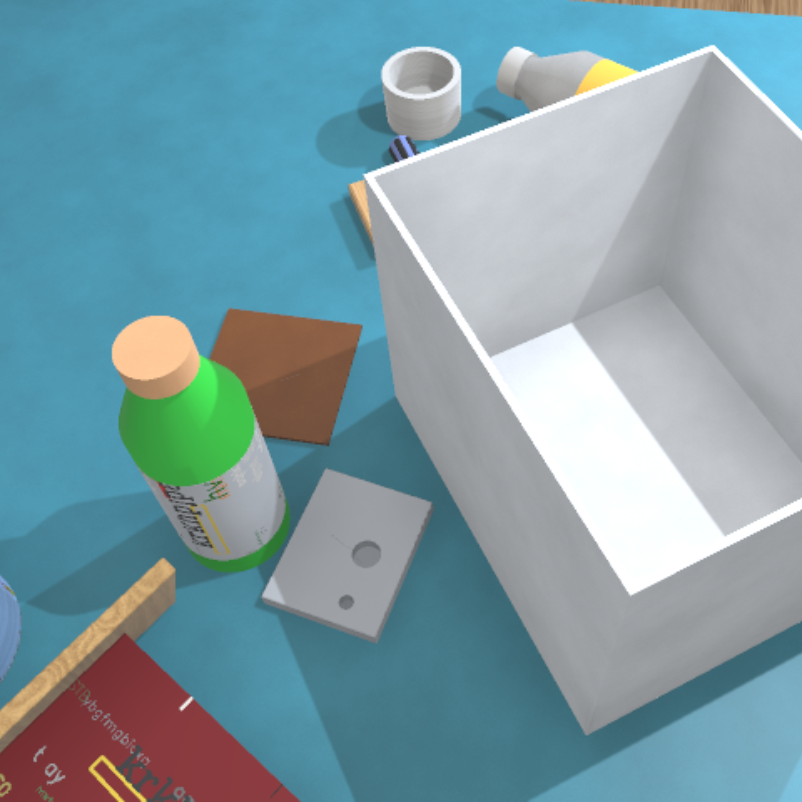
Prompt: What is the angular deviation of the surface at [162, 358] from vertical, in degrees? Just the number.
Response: 90

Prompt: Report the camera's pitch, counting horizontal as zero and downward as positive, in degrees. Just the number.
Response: 57

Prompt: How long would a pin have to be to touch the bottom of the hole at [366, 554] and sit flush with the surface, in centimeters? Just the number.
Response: 0.7

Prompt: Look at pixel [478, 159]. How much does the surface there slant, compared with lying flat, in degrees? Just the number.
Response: 90

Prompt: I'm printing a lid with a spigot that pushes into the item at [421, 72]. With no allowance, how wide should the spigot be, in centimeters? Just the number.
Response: 4.2

